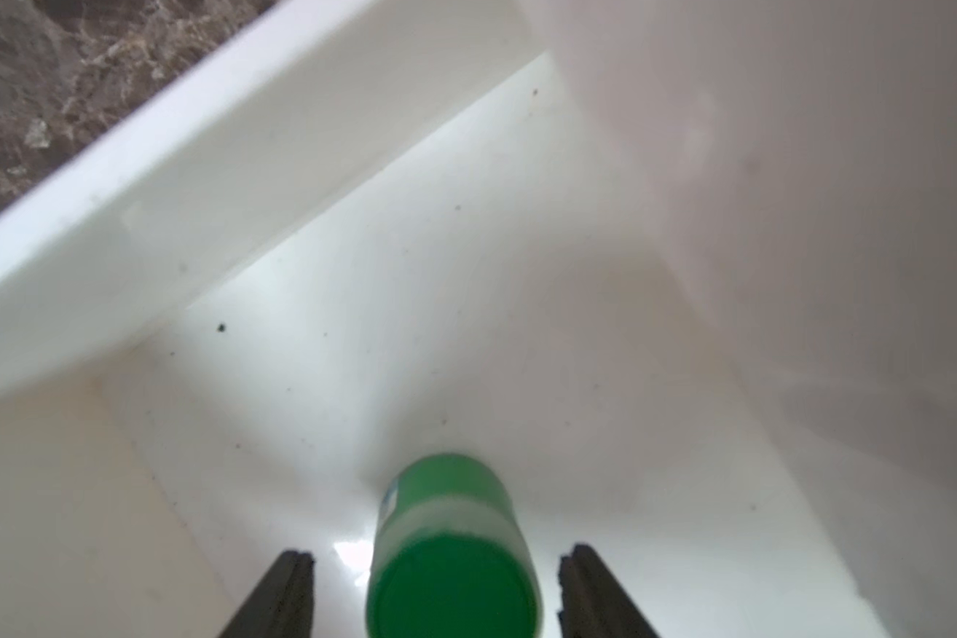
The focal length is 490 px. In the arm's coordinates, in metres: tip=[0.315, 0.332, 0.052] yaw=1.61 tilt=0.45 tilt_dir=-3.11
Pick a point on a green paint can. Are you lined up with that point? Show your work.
Green paint can: at (449, 617)
Going straight down, the gripper lands at: (431, 578)
Offset right in the picture ≈ 0.003 m
Offset up in the picture ≈ -0.001 m
Picture right, in the arm's axes = (cos(yaw), sin(yaw)) = (cos(1.61), sin(1.61)) = (-0.039, 0.999)
Picture up, in the arm's axes = (-sin(yaw), cos(yaw)) = (-0.999, -0.039)
Move = offset right * picture right + offset up * picture up = 0.003 * (-0.039, 0.999) + (-0.001) * (-0.999, -0.039) = (0.001, 0.003) m
New position = tip + move = (0.315, 0.332) + (0.001, 0.003) = (0.316, 0.335) m
Length of the move = sqrt(0.001^2 + 0.003^2) = 0.003 m
Lined up (within 0.02 m)? 0.003 < 0.02, so yes
